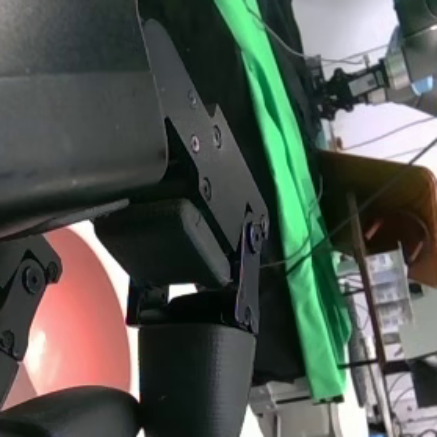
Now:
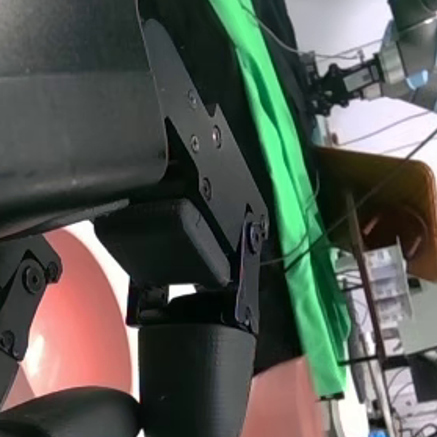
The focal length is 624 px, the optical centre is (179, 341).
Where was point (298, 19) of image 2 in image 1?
[304, 24]
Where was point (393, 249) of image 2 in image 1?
[395, 254]
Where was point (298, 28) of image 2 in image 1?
[304, 33]
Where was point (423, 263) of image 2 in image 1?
[424, 269]
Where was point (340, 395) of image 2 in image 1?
[340, 398]
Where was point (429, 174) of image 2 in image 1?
[432, 180]
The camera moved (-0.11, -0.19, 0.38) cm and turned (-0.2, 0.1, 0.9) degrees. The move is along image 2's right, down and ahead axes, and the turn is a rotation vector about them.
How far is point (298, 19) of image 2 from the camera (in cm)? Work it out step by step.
Match in image 1: (304, 24)
Lens distortion: small
With the camera's turn undone = (304, 24) rotated by (0.2, -0.1, -0.9) degrees = (298, 19)
Shift in x = 298 − 298 = 0 px, too small to triangulate
Estimated depth ≈ 161.3 cm
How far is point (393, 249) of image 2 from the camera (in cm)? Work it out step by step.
Match in image 1: (395, 254)
Lens distortion: small
With the camera's turn undone = (395, 254) rotated by (0.2, -0.1, -0.9) degrees = (392, 248)
Shift in x = 392 − 393 = -1 px, too small to triangulate
Estimated depth ≈ 107.7 cm
